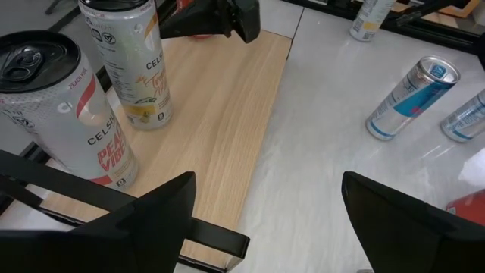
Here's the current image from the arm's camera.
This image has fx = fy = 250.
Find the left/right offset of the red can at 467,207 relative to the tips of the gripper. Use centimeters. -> Close to 28.1cm to the right.
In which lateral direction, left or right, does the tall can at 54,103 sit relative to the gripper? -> For the tall can at 54,103, it's left.
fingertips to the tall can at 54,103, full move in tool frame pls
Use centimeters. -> It's 12.2cm to the left, 2.6cm up and 4.5cm forward in the gripper's frame.
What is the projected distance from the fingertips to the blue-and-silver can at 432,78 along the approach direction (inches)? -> About 8.6in, forward only.
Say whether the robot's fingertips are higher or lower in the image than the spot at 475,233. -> The robot's fingertips are higher in the image.
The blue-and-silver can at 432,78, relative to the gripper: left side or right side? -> Easy: right.
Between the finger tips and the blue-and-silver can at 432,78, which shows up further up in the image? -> In the image, the blue-and-silver can at 432,78 appears further up.
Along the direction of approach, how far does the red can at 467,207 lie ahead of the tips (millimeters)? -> Approximately 173mm.
